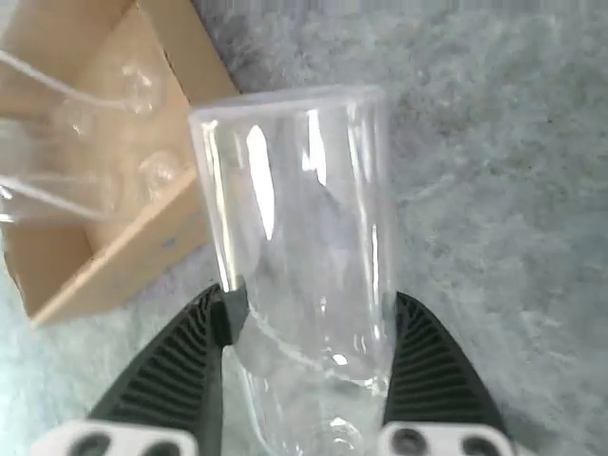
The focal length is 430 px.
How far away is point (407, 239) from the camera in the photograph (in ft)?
0.600

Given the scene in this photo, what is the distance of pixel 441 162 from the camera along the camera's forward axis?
0.174 m

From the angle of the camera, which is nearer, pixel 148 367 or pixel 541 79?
pixel 148 367

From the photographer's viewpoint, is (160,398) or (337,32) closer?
(160,398)

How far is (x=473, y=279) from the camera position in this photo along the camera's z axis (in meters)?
0.171

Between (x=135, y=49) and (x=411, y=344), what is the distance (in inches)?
9.66

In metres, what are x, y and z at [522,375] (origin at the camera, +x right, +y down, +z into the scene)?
(0.080, 0.056, 0.164)

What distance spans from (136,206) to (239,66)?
11.4 cm

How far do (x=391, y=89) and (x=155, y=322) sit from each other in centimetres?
19.6

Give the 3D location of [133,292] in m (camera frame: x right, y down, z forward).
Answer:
(-0.110, 0.039, 0.265)

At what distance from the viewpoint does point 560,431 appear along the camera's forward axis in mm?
157

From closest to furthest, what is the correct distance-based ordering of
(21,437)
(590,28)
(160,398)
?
(160,398), (590,28), (21,437)

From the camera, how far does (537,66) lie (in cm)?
15.7

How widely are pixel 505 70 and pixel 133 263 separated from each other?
0.192m

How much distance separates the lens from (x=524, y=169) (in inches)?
6.30

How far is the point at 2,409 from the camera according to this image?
0.385m

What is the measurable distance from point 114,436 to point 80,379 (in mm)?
293

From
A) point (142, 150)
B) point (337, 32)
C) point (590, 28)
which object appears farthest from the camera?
point (142, 150)

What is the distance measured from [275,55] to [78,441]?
0.185 meters

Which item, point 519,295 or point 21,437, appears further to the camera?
point 21,437

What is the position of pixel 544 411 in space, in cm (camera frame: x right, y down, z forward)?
(8.7, 6.8, 16.0)

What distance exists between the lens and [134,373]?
0.092m

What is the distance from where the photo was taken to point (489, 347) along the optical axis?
0.554 feet
